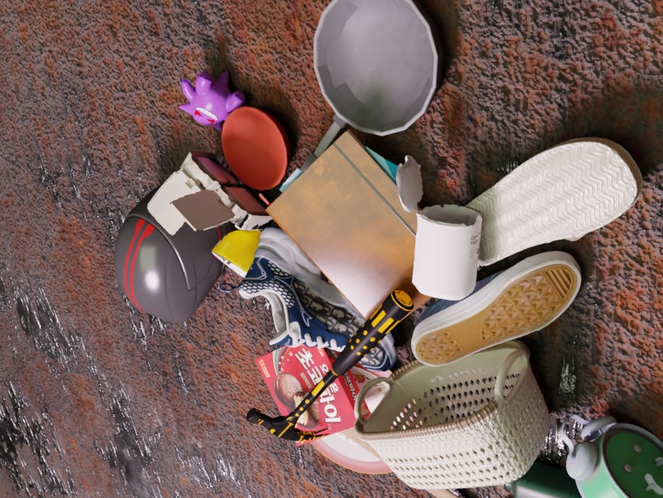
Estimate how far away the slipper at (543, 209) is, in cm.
92.6
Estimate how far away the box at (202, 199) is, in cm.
116.9
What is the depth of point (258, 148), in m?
1.141
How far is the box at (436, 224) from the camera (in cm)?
96.3
